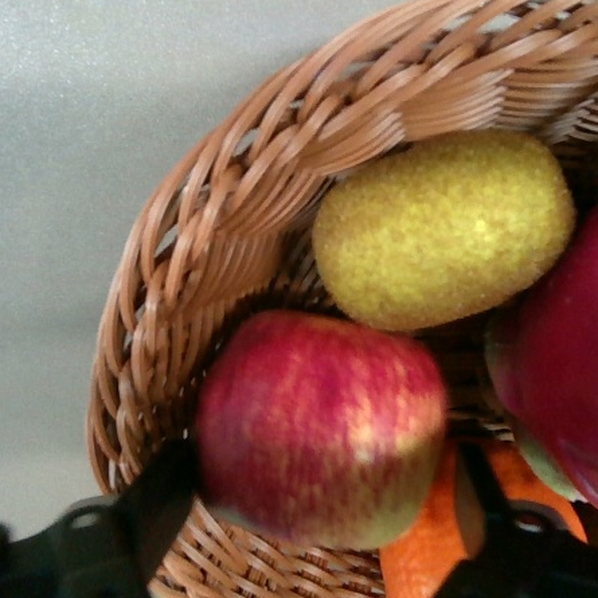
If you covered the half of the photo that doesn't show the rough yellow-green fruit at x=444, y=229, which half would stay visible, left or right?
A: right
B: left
A
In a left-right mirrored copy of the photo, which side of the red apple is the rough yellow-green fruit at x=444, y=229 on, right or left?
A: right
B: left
B
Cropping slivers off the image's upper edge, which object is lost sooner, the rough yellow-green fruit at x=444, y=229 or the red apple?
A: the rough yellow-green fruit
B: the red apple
A
